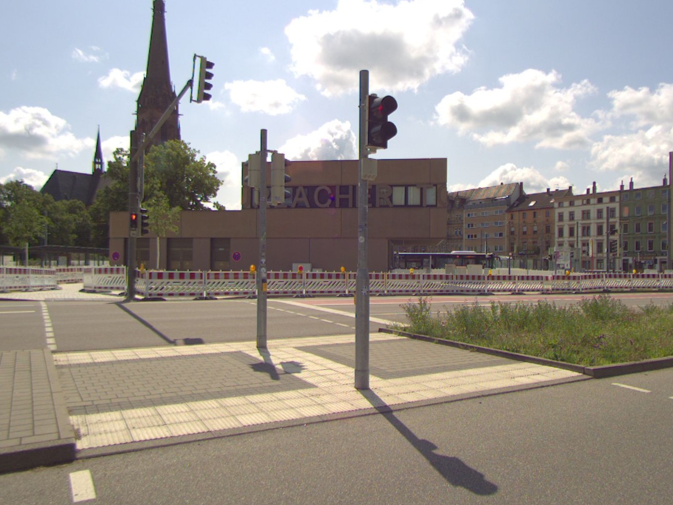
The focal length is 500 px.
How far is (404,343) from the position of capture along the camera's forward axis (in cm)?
876

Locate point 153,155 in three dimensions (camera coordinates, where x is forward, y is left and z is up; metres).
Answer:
(77.72, 28.09, 14.28)

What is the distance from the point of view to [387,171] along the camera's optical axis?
1216 inches

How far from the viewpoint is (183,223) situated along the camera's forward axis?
32.8 metres

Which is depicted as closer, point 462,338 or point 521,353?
point 521,353

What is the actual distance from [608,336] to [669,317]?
211 inches

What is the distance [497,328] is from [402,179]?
22070 millimetres

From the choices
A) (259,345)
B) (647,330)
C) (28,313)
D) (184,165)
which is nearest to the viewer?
(259,345)

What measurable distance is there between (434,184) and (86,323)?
23589mm

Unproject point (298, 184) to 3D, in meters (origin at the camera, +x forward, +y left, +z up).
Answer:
(31.70, 2.38, 4.11)

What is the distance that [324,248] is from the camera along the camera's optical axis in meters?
31.4

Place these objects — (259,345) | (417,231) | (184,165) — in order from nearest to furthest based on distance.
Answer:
(259,345) < (417,231) < (184,165)

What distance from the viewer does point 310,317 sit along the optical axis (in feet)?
40.4

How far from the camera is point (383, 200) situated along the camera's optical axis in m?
33.5

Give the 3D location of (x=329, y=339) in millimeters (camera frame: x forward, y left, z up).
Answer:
(9002, 131, -1501)

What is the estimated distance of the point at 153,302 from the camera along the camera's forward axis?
1520 centimetres

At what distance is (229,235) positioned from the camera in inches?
1271

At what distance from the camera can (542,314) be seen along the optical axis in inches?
422

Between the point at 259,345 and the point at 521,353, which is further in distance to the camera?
the point at 259,345

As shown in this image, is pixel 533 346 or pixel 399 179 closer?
pixel 533 346

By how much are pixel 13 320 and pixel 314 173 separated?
22.4 m

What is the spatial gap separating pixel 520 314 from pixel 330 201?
22199 mm

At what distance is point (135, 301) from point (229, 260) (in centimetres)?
1665
